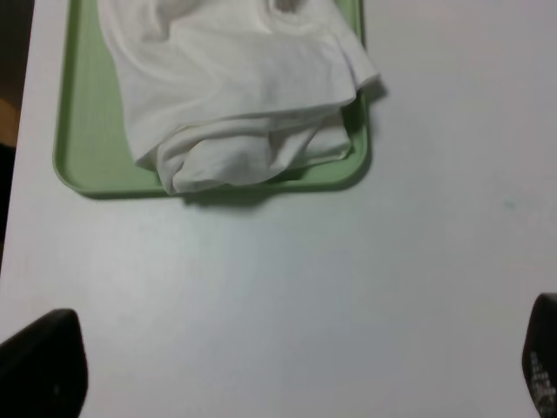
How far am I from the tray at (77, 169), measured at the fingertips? 0.371 m in a straight line.
